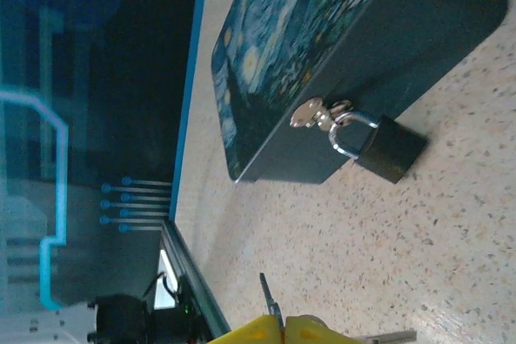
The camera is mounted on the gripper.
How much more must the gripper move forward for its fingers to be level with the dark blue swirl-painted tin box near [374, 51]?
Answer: 10.4 cm along the approach axis.
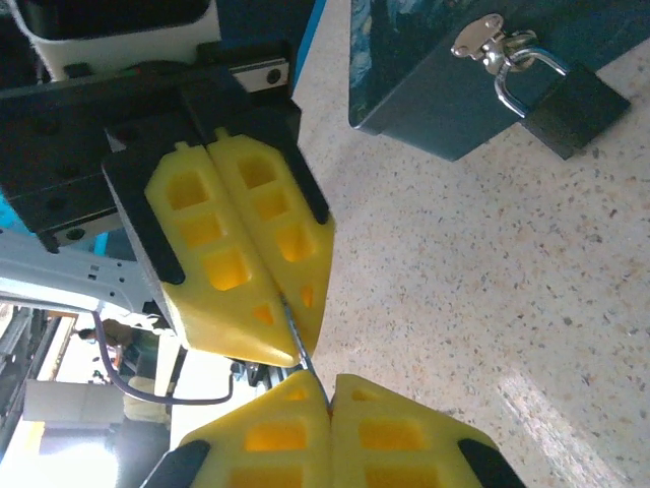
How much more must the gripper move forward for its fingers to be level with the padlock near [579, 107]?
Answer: 10.5 cm along the approach axis.
